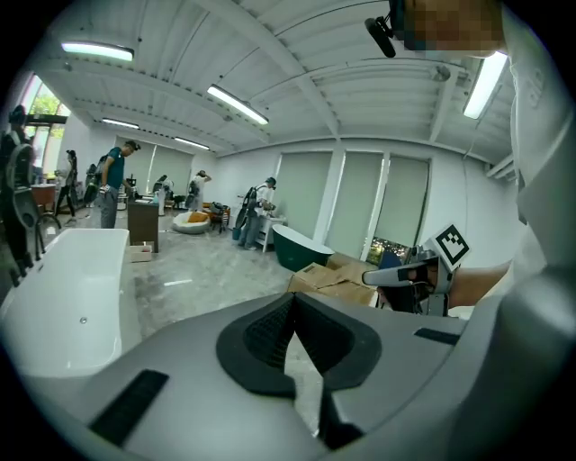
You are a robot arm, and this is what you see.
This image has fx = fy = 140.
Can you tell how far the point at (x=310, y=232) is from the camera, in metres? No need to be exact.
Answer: It's about 3.09 m away.
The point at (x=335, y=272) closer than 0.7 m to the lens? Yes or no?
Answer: no
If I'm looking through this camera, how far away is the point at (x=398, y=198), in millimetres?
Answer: Around 2126 mm.
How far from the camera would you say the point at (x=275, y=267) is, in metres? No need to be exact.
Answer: The camera is 2.50 m from the point at (x=275, y=267).
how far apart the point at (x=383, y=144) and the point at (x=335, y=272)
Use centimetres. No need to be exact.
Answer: My estimate is 264 cm.
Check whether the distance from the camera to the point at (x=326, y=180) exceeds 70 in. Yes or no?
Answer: yes
